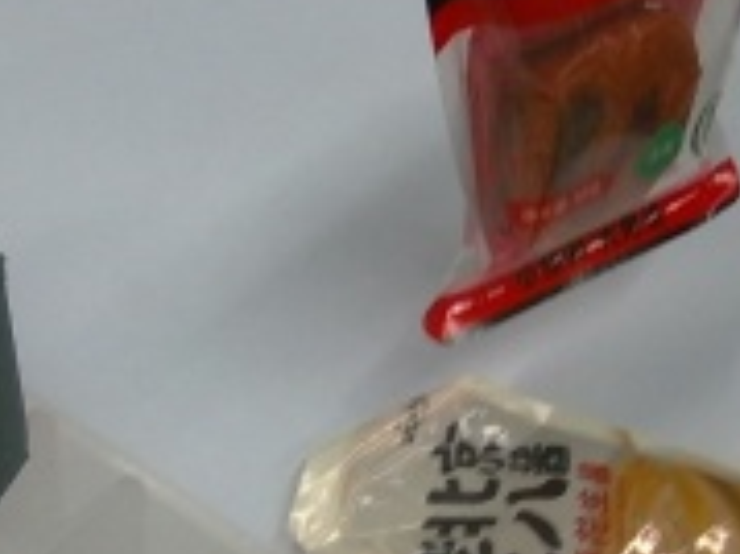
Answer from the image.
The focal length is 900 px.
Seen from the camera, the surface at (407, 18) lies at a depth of 45 cm.
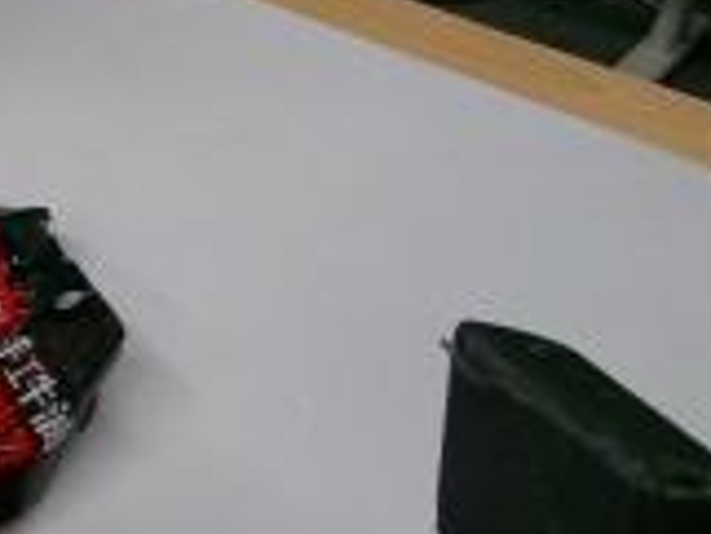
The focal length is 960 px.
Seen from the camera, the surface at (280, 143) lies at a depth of 36 cm.
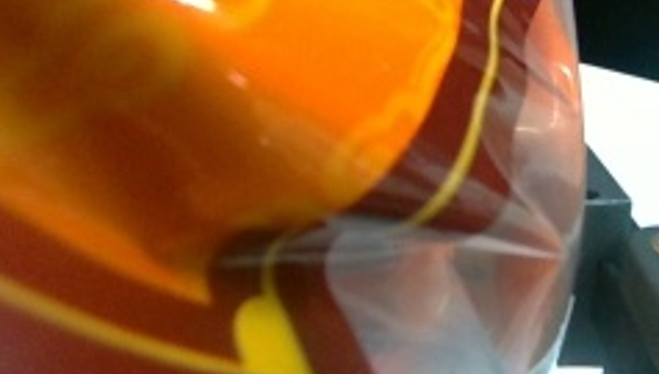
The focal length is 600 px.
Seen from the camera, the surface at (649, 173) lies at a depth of 37 cm.
